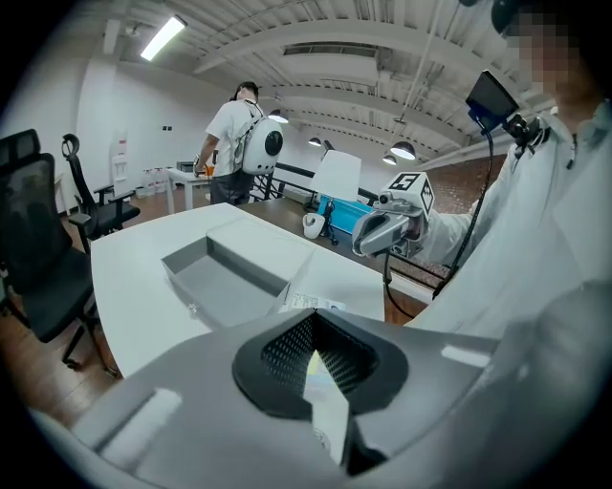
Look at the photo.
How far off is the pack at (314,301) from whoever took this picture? Around 0.223 metres.
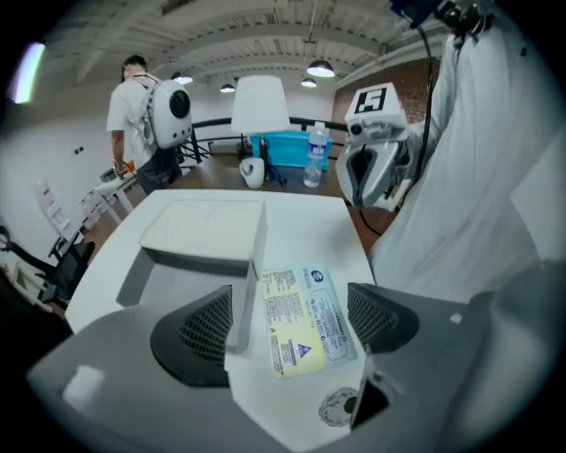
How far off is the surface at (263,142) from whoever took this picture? Around 0.477 metres.
